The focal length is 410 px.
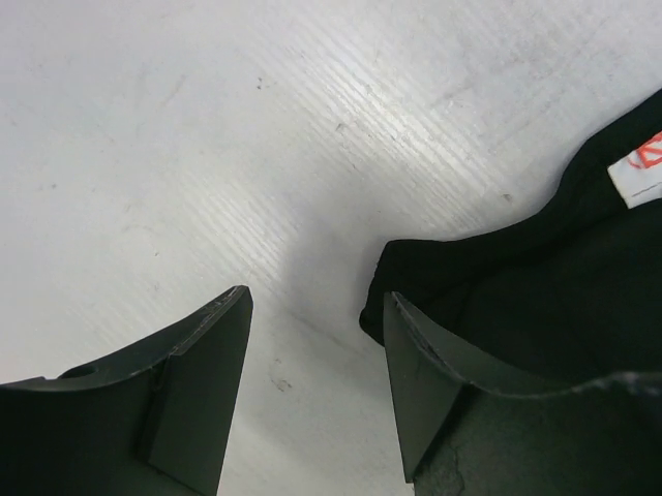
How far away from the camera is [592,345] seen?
0.166m

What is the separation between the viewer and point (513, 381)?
0.226 ft

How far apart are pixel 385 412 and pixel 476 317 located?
0.061m

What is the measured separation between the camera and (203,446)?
99 millimetres

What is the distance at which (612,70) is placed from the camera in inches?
6.05

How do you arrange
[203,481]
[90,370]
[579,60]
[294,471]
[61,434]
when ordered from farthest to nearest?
[294,471] → [579,60] → [203,481] → [90,370] → [61,434]

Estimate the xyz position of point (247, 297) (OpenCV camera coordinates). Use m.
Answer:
(-0.029, 0.016, 0.148)

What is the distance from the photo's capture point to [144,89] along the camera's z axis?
0.176 m

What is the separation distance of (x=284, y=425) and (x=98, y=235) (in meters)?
0.126

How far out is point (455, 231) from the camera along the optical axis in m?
0.170

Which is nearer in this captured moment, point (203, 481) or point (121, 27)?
point (203, 481)

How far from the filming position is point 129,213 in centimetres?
18.6

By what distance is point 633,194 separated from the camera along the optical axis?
157mm

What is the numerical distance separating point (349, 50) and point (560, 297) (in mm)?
132

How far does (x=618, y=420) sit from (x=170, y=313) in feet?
0.615

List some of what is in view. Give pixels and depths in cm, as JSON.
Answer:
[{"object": "white neck label", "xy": [636, 171], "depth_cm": 15.5}]

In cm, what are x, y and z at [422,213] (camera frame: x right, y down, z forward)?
(3.9, -1.6, 17.1)

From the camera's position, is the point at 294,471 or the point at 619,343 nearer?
the point at 619,343
